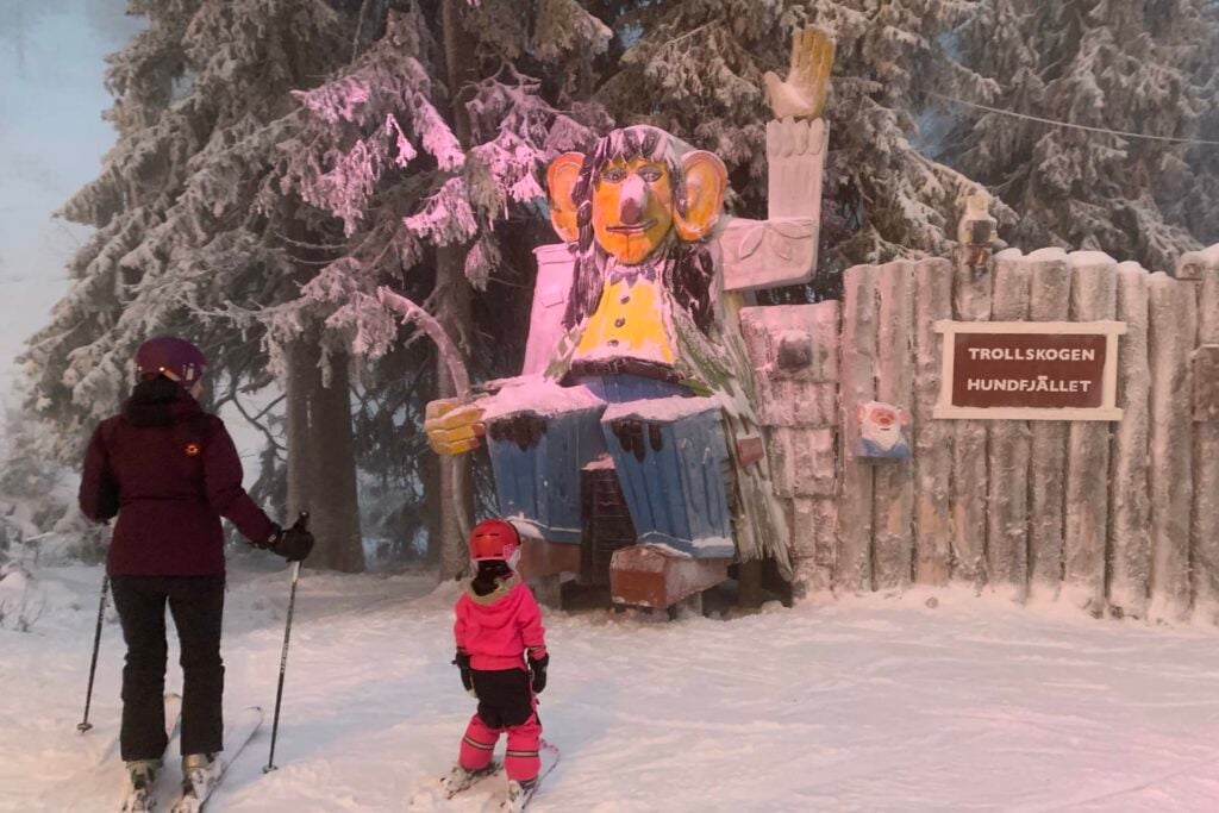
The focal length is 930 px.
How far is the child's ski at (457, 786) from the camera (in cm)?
279.7
